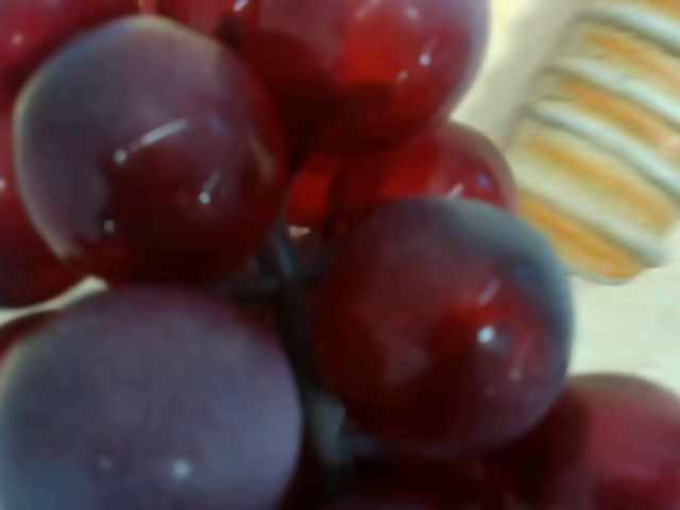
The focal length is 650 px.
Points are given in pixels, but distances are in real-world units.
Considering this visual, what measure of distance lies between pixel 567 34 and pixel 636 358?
11.9 cm

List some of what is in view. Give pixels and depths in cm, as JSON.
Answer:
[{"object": "ribbed loaf", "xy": [600, 171], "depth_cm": 18.9}]

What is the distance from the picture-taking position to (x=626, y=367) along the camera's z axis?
24.1 centimetres

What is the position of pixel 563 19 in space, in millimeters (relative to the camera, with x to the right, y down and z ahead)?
(73, -79, 218)

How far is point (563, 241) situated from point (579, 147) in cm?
2.8

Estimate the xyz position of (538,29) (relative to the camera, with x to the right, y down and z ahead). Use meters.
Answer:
(0.066, -0.077, 0.220)

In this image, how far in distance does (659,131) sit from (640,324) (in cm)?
8.3

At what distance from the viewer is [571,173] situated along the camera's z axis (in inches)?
7.57

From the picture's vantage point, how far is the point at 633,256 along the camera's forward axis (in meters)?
0.20

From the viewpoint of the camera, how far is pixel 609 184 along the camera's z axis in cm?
18.8

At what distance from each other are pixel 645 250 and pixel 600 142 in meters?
0.03

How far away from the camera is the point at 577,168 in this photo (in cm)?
19.2

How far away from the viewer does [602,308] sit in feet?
0.78

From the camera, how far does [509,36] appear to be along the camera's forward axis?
22.2 centimetres

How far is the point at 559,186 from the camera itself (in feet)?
0.63
